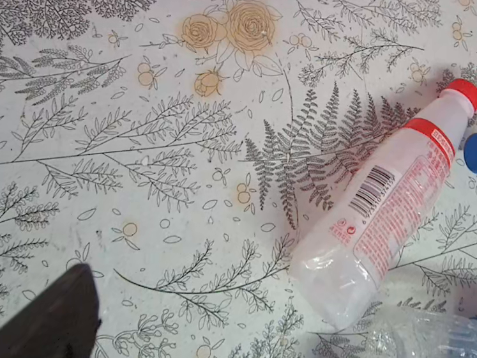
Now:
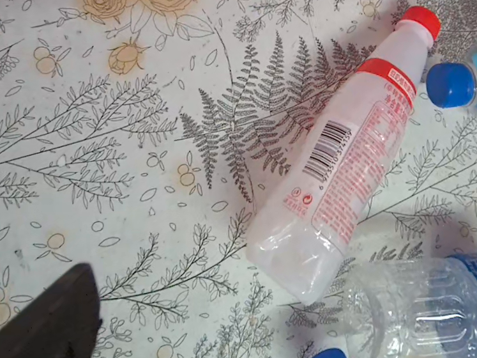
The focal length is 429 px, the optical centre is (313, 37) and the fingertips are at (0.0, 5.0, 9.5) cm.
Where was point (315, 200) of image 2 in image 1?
[358, 232]
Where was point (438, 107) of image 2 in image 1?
[473, 173]
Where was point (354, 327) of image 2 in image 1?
out of view
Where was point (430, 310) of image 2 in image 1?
out of view
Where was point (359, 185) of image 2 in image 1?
[397, 226]
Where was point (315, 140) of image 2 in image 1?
[361, 180]
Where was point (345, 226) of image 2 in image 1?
[382, 262]
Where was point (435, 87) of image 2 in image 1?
[472, 154]
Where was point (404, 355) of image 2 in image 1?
out of view
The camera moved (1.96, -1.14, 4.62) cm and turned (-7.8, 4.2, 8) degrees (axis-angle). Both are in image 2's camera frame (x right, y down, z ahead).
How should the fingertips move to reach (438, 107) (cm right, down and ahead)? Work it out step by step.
Match in image 1: (473, 173)
Lens distortion: small, but non-square pixels can throw off triangulation
Depth: about 31.2 cm
Right of the camera: about 9.1 cm
Down from the camera: about 4.8 cm
Offset = (right, down, depth) - fingertips = (9.1, 4.8, 31.2) - (0.0, 5.0, 9.5) = (9.1, -0.2, 21.7) cm
If I closed now, would that point be between the fingertips? no
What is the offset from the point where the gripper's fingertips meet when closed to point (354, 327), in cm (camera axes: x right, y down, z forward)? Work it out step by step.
Match in image 1: out of view, so can't triangulate
Depth: about 27.6 cm
Right of the camera: about 2.6 cm
Down from the camera: about 17.4 cm
Offset = (right, down, depth) - fingertips = (2.6, 17.4, 27.6) - (0.0, 5.0, 9.5) = (2.6, 12.4, 18.1) cm
If I closed now, would that point be between the fingertips? no
